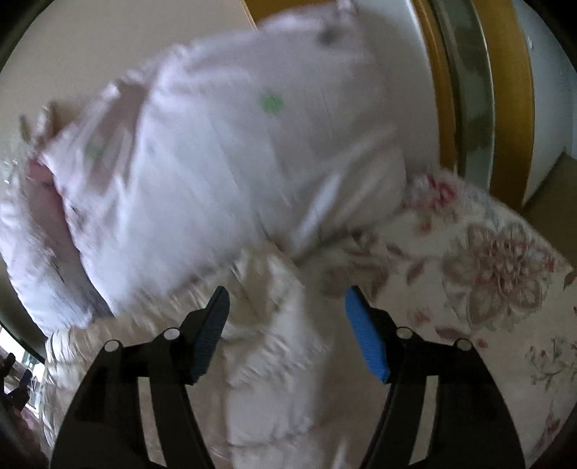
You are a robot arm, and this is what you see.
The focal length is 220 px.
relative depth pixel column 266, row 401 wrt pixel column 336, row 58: -2.6cm
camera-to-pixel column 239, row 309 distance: 22.9cm
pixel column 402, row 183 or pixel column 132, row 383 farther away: pixel column 402, row 183
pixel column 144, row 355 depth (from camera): 6.1cm
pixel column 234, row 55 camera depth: 16.8cm
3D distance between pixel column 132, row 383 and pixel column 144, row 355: 1.3cm
